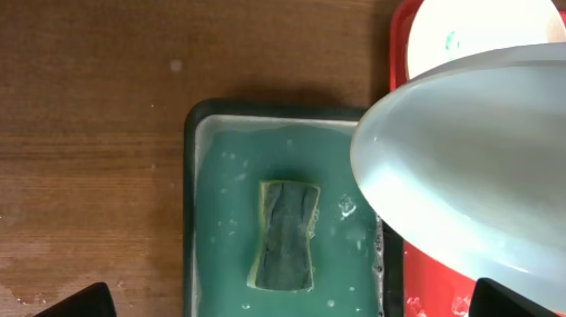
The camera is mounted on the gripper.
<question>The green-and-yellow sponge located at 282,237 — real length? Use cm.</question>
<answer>about 8.9 cm</answer>
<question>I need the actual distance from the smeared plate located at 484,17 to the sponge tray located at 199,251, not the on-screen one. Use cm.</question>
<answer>about 38.0 cm</answer>
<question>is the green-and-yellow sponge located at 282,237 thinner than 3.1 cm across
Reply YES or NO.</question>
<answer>NO</answer>
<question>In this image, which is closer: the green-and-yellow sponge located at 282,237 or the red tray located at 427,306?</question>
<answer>the green-and-yellow sponge</answer>
